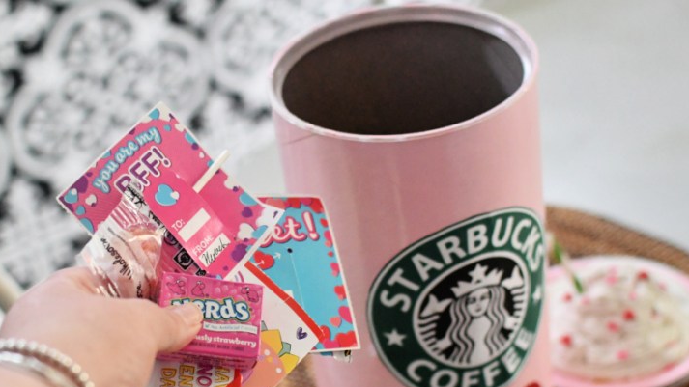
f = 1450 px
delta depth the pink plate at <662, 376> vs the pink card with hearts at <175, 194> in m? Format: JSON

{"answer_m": 0.207}

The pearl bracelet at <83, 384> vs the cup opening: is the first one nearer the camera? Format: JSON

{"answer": true}

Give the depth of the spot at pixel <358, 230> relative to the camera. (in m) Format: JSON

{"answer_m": 0.679}

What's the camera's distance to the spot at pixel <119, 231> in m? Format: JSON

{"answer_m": 0.586}

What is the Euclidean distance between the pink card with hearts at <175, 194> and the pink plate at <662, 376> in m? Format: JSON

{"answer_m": 0.335}

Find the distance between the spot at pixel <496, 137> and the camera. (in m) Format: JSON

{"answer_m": 0.660}

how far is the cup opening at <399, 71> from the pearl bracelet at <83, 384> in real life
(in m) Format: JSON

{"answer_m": 0.287}

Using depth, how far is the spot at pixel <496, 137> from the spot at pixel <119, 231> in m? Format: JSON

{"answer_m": 0.183}

